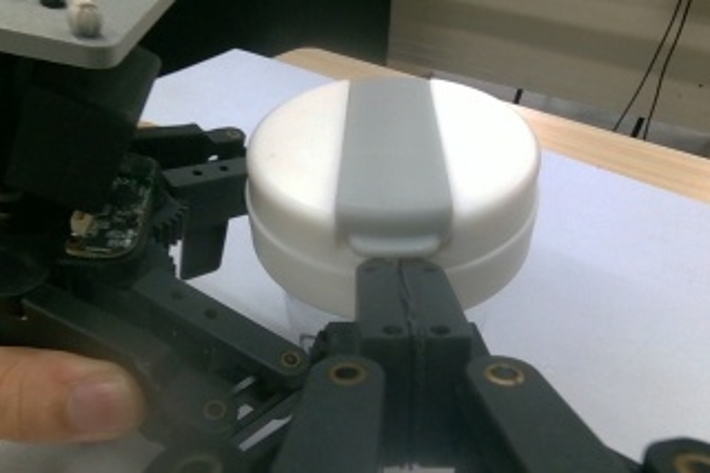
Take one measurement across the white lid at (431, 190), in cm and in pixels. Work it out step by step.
Real size ≈ 7.1 cm
Edges: (250, 207), (535, 181)
Apparent size = √((535 − 250)² + (207 − 181)²) = 286 px
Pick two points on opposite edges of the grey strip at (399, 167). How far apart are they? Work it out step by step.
Real size ≈ 2.6 cm
Edges: (340, 167), (444, 167)
Apparent size = 444 − 340 = 104 px
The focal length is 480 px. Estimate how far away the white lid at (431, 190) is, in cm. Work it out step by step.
Distance from the camera = focal length × real size ÷ apparent size = 480 × 7.1 ÷ 286 = 11.9 cm
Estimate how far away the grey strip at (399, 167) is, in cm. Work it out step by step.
Distance from the camera = focal length × real size ÷ apparent size = 480 × 2.6 ÷ 104 = 12.0 cm
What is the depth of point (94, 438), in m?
0.084
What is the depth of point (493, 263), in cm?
11.9
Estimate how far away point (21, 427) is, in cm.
8.1
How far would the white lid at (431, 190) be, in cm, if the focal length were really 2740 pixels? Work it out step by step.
Distance from the camera = focal length × real size ÷ apparent size = 2740 × 7.1 ÷ 286 = 68.0 cm
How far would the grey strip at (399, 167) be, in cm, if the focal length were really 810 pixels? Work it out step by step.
Distance from the camera = focal length × real size ÷ apparent size = 810 × 2.6 ÷ 104 = 20.2 cm
